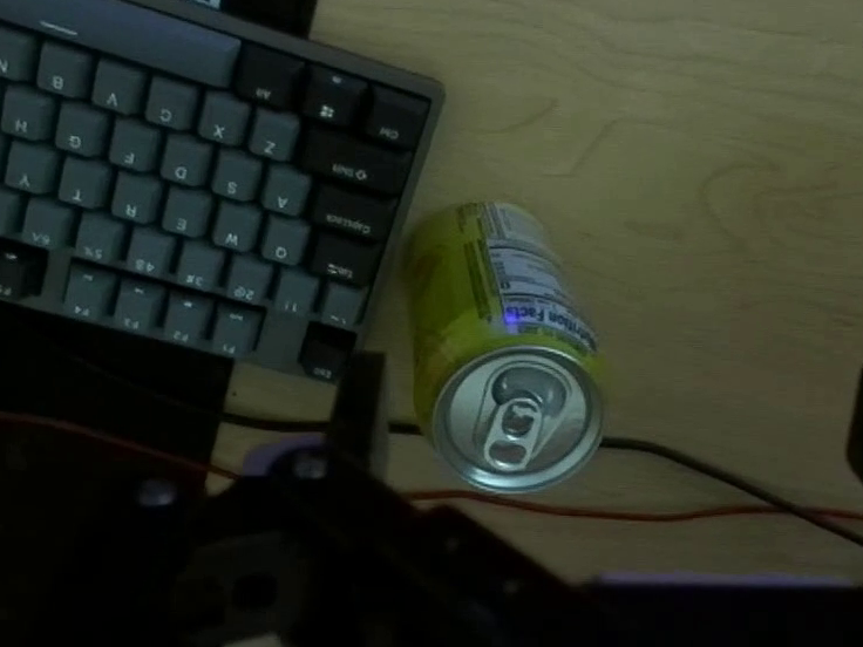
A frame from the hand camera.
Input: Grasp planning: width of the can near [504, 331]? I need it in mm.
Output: approx. 62 mm
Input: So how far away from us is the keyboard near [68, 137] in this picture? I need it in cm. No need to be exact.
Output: approx. 32 cm
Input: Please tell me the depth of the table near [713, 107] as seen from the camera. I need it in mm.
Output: approx. 361 mm
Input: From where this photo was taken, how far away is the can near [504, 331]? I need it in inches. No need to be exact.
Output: approx. 11 in
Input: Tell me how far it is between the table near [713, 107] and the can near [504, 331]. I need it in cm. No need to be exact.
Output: approx. 16 cm
